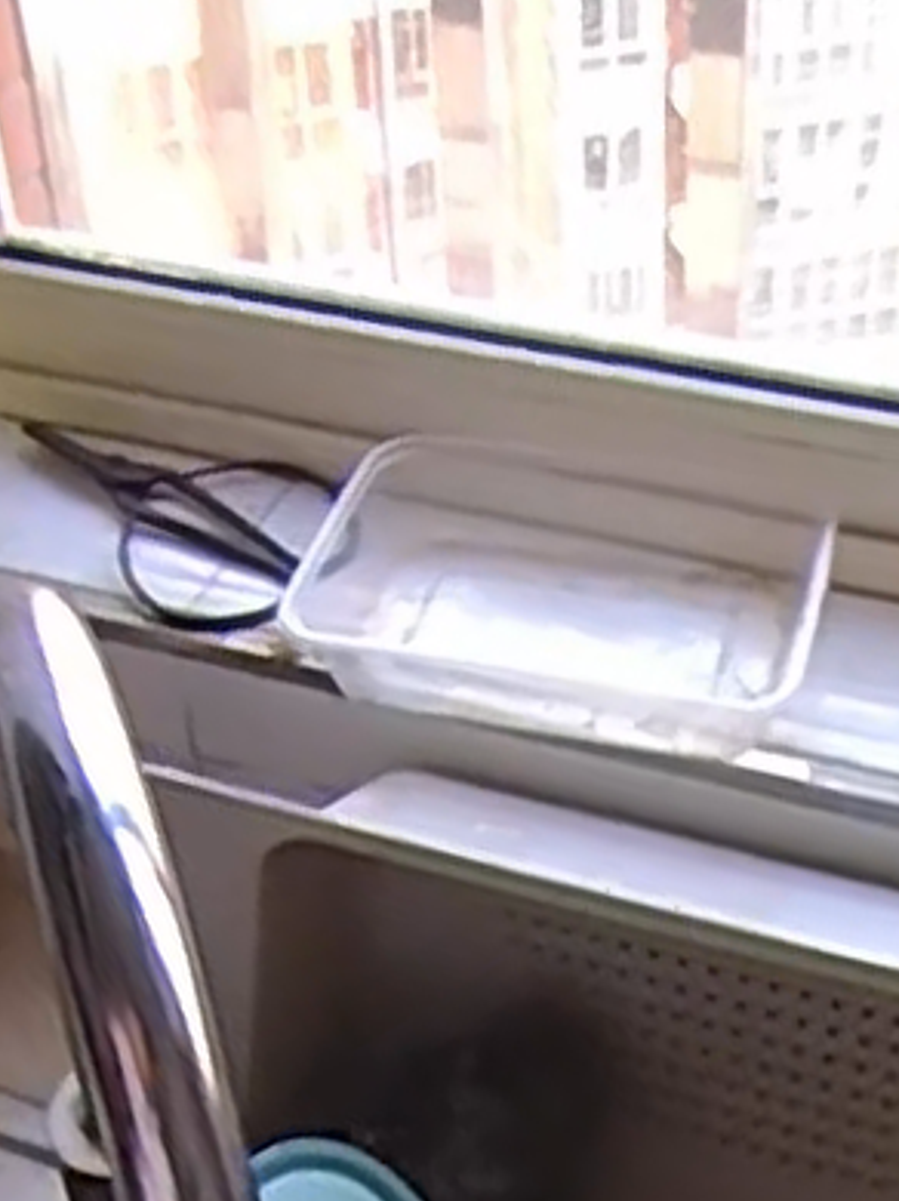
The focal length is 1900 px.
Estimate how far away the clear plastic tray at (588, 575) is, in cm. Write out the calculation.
Endpoints: (305, 550), (809, 662)
Actual size ≈ 18.0 cm
Size in pixels = √((809 − 305)² + (662 − 550)²) = 516 px
Depth = focal length × actual size ÷ size in pixels = 1900 × 18.0 ÷ 516 = 66.3 cm
